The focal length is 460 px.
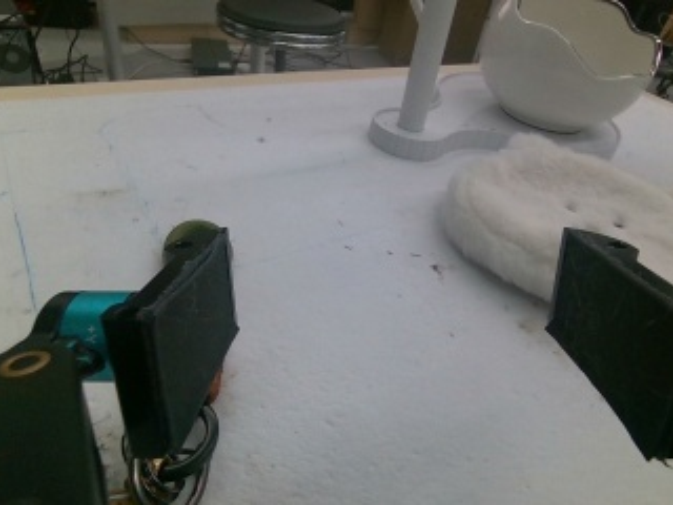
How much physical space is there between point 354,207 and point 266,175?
58mm

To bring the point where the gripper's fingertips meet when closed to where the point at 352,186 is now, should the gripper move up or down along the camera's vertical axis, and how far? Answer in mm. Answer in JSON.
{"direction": "up", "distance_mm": 48}

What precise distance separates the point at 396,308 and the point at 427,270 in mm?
34

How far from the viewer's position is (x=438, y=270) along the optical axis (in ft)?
0.756

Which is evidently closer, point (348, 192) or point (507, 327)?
point (507, 327)

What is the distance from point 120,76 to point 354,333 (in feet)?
5.697

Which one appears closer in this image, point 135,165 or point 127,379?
point 127,379

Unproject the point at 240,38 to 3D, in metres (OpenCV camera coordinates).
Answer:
(-0.213, -0.478, 1.027)

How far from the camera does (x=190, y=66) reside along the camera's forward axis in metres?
2.086

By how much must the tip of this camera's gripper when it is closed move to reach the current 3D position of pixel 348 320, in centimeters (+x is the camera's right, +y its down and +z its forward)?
(-0.9, 2.2, 8.3)

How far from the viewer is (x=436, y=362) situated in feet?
0.607

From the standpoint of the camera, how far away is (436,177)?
0.307 m

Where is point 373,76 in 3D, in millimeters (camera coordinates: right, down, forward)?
(37, -175, 453)

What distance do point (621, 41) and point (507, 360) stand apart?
29.3 cm

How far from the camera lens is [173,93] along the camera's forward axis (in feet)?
1.144

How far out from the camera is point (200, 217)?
23.6 centimetres

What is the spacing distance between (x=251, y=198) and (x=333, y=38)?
941 millimetres

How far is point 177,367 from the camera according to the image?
0.076 m

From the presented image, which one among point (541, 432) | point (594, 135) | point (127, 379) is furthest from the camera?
point (594, 135)

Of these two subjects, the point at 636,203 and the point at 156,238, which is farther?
the point at 636,203

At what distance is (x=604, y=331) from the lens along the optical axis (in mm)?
86

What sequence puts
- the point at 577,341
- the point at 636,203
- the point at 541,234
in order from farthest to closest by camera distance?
the point at 636,203, the point at 541,234, the point at 577,341

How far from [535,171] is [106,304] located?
0.245 m

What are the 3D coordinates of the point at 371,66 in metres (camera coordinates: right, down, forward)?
(0.189, -0.999, 2.439)

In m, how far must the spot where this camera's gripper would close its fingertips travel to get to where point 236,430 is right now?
0.079

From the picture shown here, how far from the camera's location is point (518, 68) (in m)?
0.340

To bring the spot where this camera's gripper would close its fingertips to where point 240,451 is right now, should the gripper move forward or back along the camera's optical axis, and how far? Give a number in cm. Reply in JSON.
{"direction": "forward", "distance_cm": 3.3}
